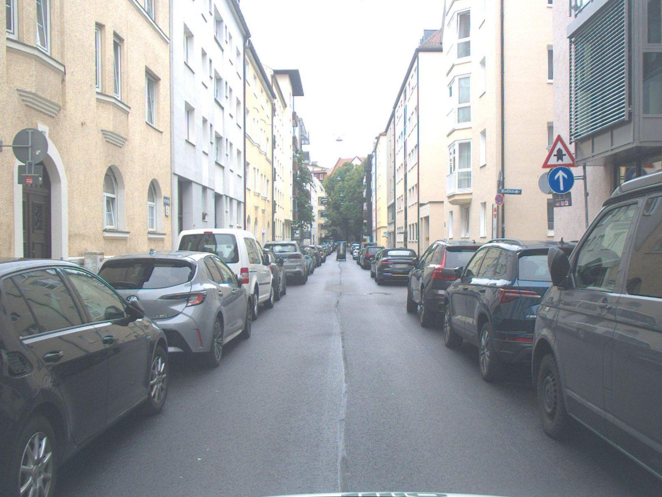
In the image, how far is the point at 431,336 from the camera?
37.5 feet

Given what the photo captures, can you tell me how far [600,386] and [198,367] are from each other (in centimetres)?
520

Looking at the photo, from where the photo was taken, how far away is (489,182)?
26.0 meters

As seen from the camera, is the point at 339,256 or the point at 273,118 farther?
the point at 339,256

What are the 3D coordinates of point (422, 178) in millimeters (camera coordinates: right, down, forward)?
(6504, -4738, 47297)

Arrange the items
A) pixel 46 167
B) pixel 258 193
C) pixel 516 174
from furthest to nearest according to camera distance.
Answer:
pixel 258 193
pixel 516 174
pixel 46 167

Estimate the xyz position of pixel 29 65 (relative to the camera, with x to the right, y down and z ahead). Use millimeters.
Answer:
(-5462, -3152, 12322)

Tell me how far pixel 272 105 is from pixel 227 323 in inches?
2002

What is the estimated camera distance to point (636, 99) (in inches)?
449

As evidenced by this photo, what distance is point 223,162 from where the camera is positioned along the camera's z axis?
110ft

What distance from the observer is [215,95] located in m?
30.9

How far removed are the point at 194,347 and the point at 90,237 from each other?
8.73 meters

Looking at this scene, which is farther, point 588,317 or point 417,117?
point 417,117

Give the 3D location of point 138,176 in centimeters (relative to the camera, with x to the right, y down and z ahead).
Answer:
(-554, -199, 1953)

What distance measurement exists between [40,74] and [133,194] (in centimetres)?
644

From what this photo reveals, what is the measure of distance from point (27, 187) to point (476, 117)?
1976 centimetres

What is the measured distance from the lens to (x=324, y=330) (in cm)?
1202

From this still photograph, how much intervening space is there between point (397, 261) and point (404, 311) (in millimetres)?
10067

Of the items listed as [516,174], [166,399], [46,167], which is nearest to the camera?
[166,399]

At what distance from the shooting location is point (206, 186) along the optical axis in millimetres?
29053

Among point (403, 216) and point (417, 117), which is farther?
point (403, 216)

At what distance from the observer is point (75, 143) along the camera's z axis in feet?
48.9

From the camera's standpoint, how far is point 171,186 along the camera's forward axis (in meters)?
23.2
